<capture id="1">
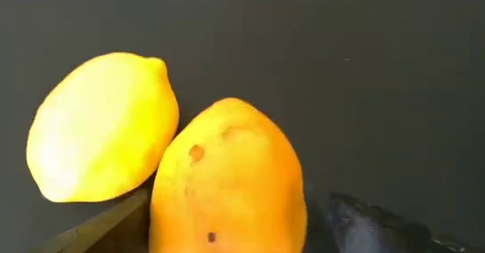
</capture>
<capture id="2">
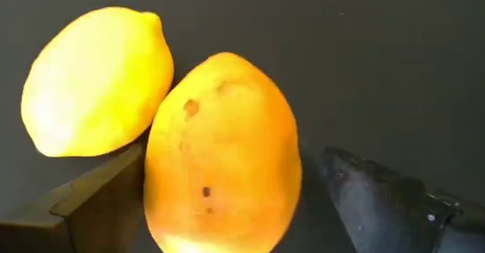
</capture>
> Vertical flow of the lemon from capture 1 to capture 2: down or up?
Up.
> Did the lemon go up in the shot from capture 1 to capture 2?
Yes.
